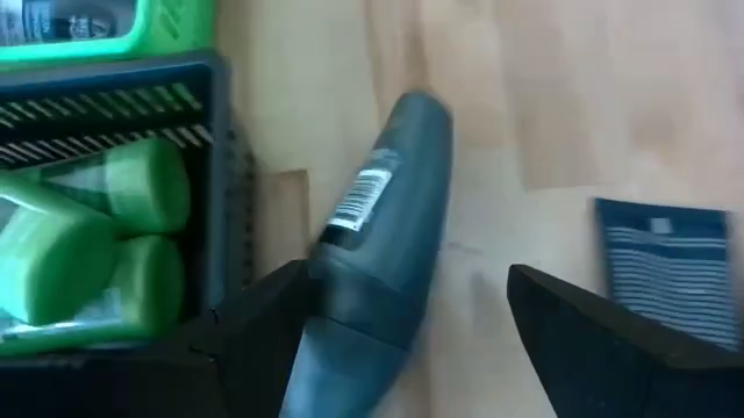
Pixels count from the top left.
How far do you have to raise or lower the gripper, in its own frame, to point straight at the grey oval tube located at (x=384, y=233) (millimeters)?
12 mm up
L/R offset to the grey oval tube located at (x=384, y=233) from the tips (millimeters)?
7 mm to the left
